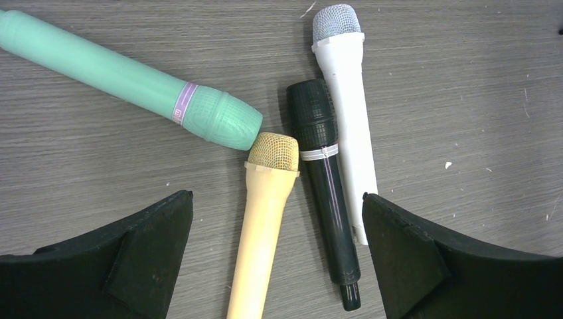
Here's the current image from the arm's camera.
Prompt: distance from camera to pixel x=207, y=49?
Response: Approximately 26.7 centimeters

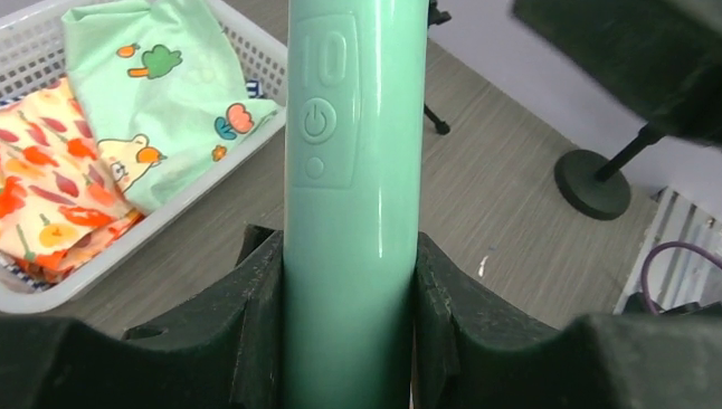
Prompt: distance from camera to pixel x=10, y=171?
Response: Approximately 40.2 centimeters

